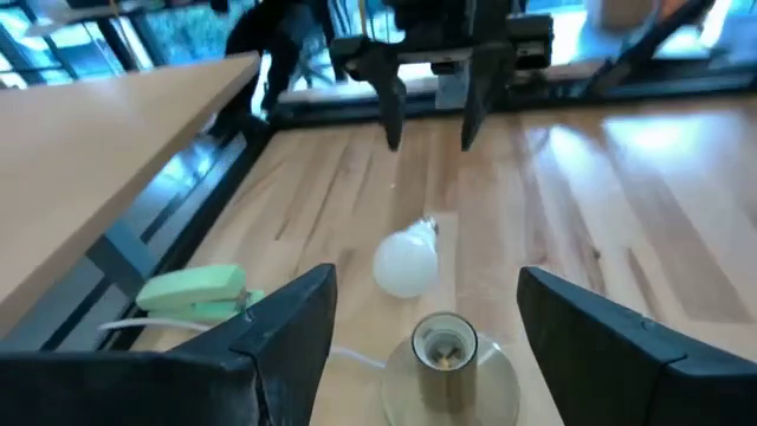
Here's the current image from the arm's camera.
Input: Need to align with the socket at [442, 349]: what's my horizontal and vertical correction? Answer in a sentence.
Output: Move 2.7 cm to the right and 10.0 cm down to align with the socket at [442, 349].
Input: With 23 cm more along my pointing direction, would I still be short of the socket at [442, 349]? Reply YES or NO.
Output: NO
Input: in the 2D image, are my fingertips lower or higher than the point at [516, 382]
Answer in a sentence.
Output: In the 2D image, the fingertips appear higher than the point at [516, 382].
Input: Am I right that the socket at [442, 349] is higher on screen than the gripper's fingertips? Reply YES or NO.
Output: NO.
